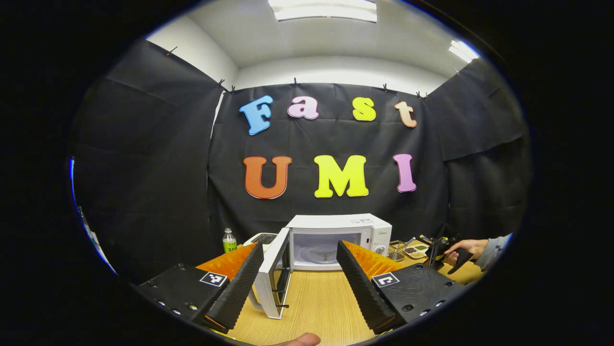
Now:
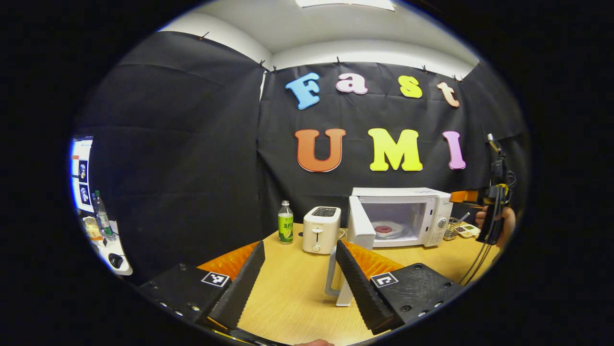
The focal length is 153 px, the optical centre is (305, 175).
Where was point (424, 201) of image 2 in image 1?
[359, 231]
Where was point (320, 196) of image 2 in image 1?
[267, 221]
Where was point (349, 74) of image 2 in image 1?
[303, 97]
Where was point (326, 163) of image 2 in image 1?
[272, 190]
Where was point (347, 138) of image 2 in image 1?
[293, 166]
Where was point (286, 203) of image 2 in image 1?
[228, 230]
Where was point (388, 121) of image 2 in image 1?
[335, 147]
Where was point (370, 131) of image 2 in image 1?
[316, 159]
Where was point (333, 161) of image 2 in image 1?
[278, 189]
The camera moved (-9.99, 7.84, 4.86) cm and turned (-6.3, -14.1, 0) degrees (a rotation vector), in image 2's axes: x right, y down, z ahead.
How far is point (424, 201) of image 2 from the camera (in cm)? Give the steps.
Match in image 1: (359, 231)
Lens distortion: too large to triangulate
Depth ≈ 41.2 cm
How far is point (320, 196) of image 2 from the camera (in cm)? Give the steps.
Match in image 1: (267, 221)
Lens distortion: too large to triangulate
Depth ≈ 88.3 cm
